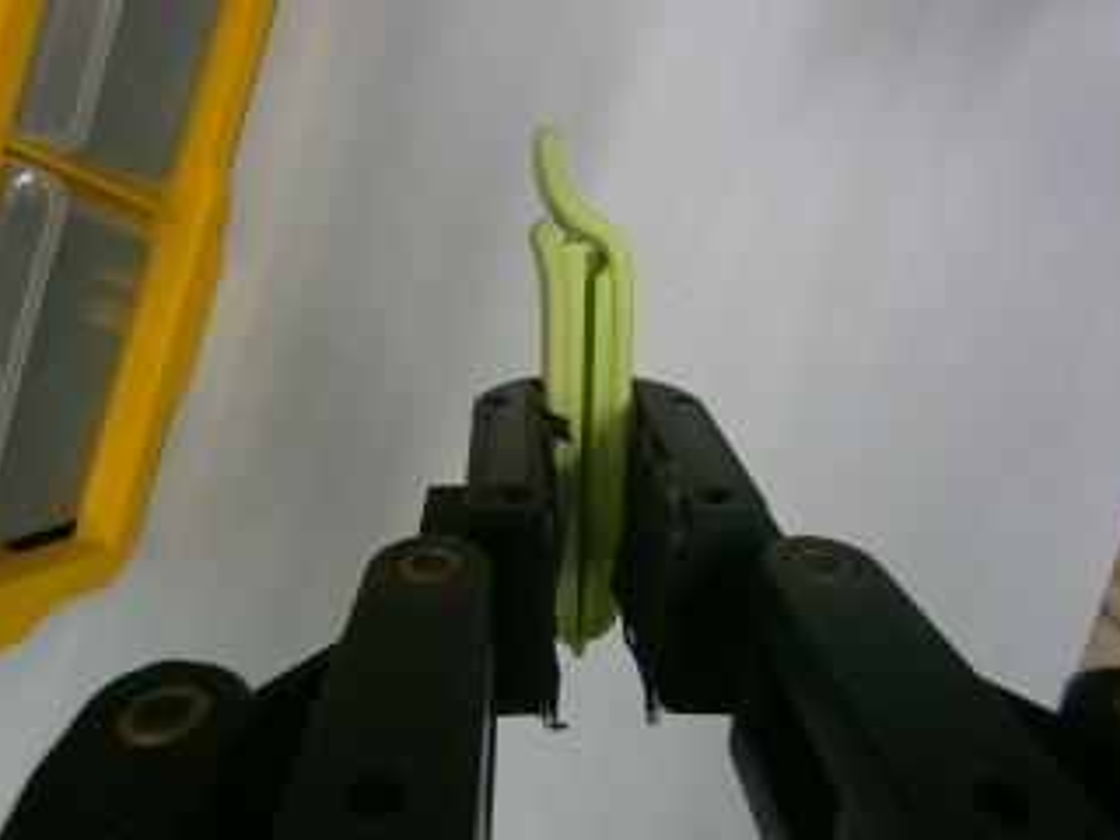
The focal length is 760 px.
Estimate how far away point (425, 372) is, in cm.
28.6
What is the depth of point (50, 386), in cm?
23.1
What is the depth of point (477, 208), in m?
0.282
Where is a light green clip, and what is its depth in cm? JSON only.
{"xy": [586, 271], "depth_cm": 10.0}
